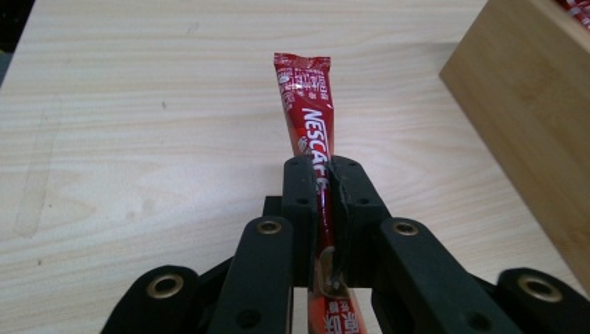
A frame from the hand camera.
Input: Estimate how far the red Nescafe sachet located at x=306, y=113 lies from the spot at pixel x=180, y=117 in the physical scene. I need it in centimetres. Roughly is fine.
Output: 11
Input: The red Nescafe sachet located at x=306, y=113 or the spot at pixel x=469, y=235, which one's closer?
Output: red Nescafe sachet located at x=306, y=113
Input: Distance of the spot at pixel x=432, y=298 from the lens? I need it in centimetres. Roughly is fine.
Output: 5
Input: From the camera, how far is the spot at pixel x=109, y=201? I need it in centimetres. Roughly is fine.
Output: 15
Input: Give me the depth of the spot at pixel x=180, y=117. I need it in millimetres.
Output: 180
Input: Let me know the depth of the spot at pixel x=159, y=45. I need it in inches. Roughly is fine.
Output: 8
